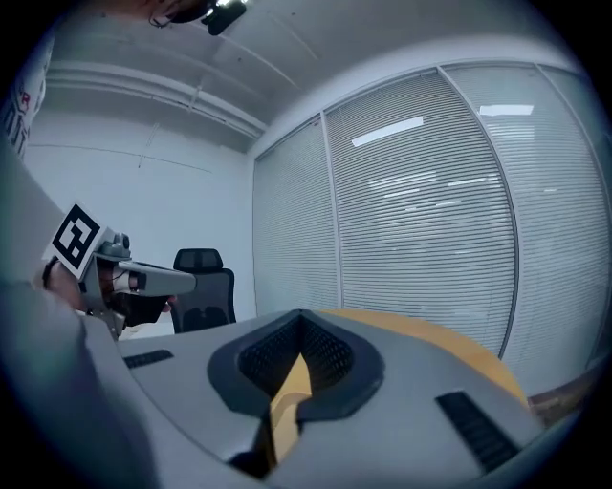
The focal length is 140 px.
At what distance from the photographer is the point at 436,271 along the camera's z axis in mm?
612

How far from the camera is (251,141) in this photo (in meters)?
1.913

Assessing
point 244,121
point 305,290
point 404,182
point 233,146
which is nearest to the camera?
point 404,182

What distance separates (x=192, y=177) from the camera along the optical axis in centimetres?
137.7

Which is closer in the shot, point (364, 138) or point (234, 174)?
point (364, 138)

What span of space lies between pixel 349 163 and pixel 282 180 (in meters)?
0.718

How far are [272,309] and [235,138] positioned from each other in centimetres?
249.1

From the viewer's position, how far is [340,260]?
97.4 cm

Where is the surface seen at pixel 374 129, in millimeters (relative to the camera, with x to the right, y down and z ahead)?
(482, -797, 823)

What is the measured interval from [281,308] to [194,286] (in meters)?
1.308

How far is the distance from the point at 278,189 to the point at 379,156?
0.986 metres

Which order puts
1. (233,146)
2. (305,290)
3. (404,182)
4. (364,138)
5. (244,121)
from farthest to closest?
(233,146)
(244,121)
(305,290)
(364,138)
(404,182)

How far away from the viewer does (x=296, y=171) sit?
1.281 m

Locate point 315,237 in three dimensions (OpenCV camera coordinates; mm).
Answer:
(67, -30, 1122)

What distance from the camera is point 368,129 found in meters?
0.849

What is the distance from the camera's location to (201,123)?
1434mm

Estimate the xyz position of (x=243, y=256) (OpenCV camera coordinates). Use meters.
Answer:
(-0.775, 0.188, 1.689)

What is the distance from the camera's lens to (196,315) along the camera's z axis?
0.769 m

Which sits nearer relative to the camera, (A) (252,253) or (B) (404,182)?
(B) (404,182)

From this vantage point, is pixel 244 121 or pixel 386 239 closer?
pixel 386 239

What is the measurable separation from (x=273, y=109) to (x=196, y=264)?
2.193 m

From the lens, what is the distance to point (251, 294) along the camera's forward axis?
5.440 ft

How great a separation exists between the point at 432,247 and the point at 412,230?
0.476 ft
